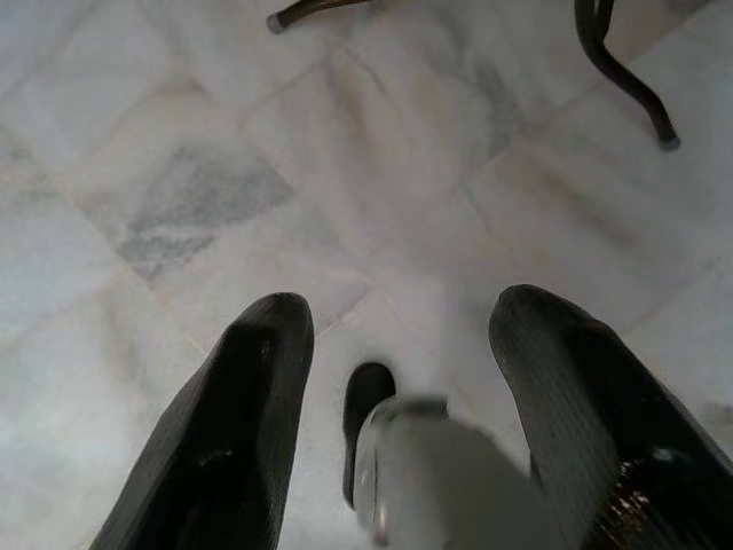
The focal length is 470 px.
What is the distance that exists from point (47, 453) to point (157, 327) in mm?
226

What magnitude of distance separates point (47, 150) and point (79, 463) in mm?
449

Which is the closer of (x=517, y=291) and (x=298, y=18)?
(x=517, y=291)

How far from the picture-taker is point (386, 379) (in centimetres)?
65.1

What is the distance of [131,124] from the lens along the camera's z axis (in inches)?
26.82

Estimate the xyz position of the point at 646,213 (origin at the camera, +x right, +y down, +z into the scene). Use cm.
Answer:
(45.2, -10.4, 76.0)

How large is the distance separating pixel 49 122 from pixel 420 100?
0.55 meters

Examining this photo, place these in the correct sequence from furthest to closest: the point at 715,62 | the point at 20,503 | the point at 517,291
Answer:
the point at 715,62
the point at 20,503
the point at 517,291

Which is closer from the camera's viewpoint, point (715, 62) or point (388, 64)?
point (388, 64)

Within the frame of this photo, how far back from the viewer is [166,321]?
2.165 ft

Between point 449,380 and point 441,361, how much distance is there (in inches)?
1.17

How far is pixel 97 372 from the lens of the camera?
652 millimetres

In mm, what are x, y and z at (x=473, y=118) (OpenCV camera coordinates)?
(156, -241, 705)

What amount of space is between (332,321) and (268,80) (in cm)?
37.2

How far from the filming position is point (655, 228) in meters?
0.76

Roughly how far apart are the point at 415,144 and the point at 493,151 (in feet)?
0.39

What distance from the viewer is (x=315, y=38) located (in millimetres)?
703

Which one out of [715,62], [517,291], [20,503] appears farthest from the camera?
[715,62]

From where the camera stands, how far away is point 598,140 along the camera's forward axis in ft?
2.44

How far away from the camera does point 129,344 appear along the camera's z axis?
2.153ft

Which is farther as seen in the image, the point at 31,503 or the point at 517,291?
the point at 31,503

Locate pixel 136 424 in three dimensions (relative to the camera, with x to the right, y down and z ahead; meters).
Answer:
(-0.328, 0.206, 0.648)

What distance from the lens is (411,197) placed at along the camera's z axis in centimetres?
68.9
